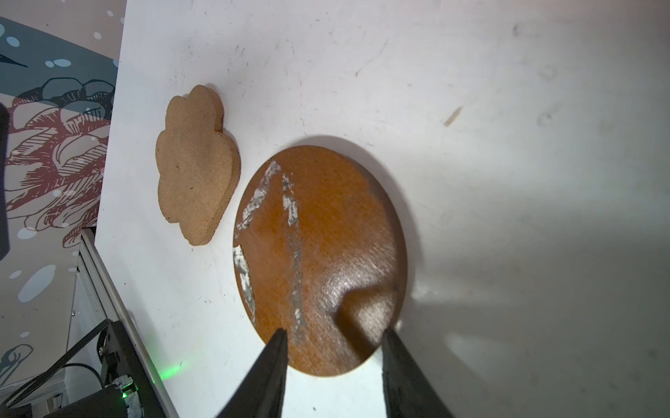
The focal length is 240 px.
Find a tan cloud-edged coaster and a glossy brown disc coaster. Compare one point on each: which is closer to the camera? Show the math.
Tan cloud-edged coaster: at (196, 151), depth ≈ 18.8 cm
Glossy brown disc coaster: at (319, 254), depth ≈ 11.3 cm
Depths: 11.3 < 18.8
Closer: glossy brown disc coaster
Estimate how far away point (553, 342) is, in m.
0.074
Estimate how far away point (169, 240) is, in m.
0.229
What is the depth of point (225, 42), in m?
0.180
